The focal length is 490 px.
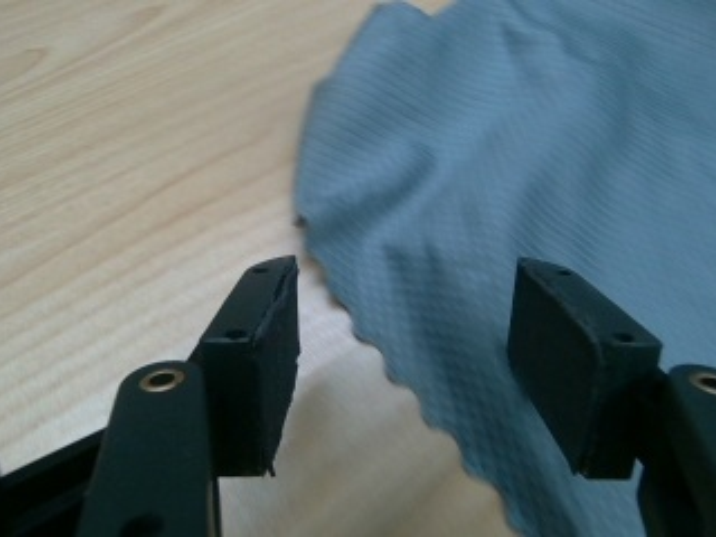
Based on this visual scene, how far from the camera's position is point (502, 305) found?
0.10 meters

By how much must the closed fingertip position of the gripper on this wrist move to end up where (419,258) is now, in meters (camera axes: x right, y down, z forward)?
(0.005, -0.010, 0.002)

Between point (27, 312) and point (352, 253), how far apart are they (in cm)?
8.9

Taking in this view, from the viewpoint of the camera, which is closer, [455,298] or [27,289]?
[455,298]

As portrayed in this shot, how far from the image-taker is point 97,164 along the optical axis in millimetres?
158

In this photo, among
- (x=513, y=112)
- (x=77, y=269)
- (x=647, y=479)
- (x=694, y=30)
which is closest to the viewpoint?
(x=647, y=479)

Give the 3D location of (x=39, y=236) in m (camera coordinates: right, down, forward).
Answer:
(-0.094, -0.010, 0.143)

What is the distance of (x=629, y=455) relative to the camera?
0.238 feet

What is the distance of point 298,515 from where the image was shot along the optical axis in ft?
0.34

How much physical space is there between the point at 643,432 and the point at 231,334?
62 millimetres

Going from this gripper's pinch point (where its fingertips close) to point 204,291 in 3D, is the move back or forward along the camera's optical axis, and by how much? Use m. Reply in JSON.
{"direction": "forward", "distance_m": 0.018}

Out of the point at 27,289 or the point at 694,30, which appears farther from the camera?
the point at 694,30

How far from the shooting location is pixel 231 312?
0.08 meters

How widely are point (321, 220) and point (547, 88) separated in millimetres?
96

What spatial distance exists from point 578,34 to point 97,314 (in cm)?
19.0

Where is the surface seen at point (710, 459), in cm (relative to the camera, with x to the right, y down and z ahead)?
(3.8, 2.1, 5.2)

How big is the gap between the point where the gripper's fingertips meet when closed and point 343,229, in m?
0.03

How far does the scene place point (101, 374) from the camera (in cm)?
12.0

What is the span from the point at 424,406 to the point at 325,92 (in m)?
0.10

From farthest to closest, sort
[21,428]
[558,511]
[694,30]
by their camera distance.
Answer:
[694,30], [21,428], [558,511]

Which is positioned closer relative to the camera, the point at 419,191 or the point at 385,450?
the point at 385,450

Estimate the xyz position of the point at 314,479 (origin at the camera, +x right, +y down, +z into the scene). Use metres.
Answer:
(-0.010, 0.046, 0.106)

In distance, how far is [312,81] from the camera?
7.04 inches

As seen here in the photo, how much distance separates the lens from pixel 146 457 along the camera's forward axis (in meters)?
0.05

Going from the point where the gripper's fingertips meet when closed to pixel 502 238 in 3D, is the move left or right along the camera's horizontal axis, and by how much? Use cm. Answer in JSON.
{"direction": "right", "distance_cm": 2.5}

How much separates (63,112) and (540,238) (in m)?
0.17

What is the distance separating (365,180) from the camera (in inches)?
5.52
